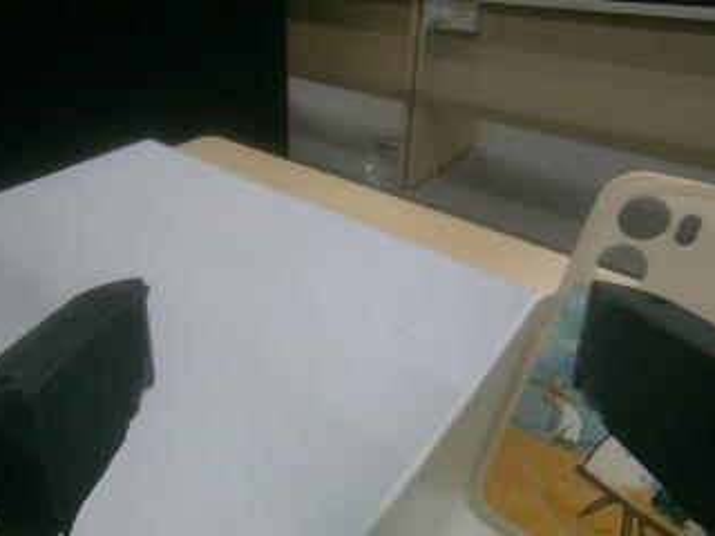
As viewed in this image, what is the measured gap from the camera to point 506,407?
0.763 feet

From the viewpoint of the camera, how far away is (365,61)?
1806mm

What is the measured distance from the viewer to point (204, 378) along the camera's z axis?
0.996 ft

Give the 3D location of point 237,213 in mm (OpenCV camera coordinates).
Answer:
(-120, -55, 477)

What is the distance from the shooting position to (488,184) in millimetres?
2024

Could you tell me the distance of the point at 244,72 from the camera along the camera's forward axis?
146.7 centimetres

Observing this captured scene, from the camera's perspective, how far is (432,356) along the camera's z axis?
32.5 cm

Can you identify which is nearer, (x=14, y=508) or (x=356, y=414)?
(x=14, y=508)

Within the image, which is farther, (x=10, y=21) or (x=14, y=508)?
(x=10, y=21)

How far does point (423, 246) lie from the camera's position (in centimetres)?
47.0

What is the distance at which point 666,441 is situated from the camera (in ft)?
0.256

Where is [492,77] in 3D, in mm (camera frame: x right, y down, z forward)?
(425, -608, 1580)

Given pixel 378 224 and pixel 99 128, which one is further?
pixel 99 128

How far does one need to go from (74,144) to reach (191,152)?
2.334 feet

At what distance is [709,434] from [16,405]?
9.1cm

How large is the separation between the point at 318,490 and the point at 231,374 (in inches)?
3.84

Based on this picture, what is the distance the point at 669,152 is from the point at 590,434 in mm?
1485
